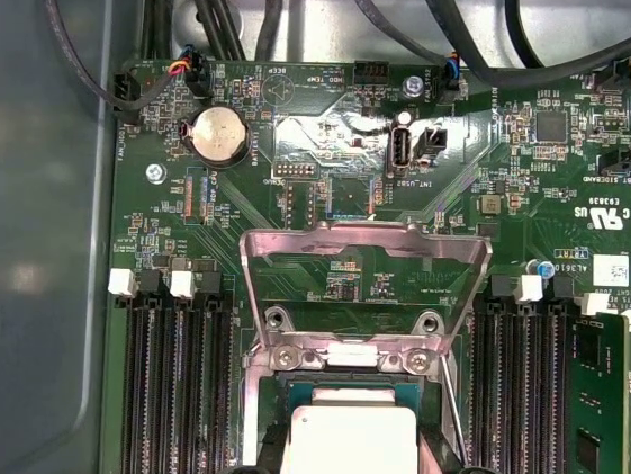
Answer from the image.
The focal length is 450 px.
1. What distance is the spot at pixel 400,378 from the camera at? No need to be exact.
6 inches.
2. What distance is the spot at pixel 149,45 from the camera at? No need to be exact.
7 inches.
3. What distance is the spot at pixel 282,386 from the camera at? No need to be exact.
6 inches.
